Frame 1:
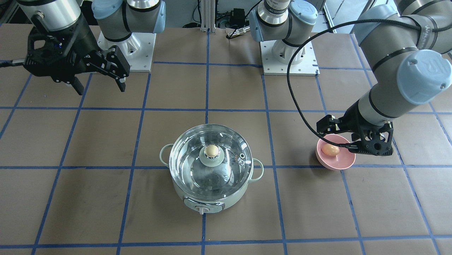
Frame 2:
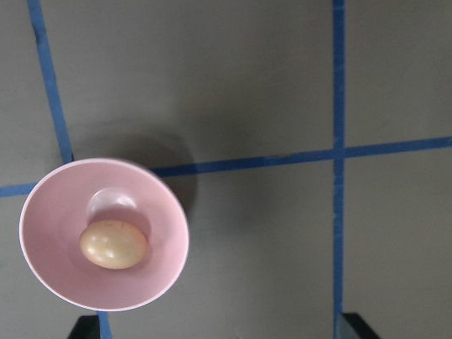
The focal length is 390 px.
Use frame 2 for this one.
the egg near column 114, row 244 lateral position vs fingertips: left by 76 mm
